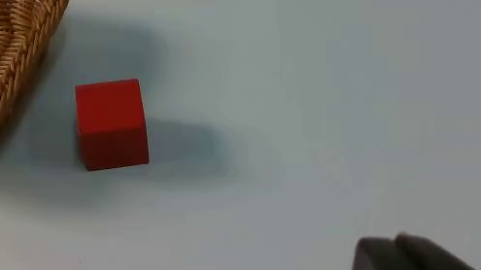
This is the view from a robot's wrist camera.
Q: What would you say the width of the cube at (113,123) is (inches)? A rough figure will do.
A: I'd say 2in.
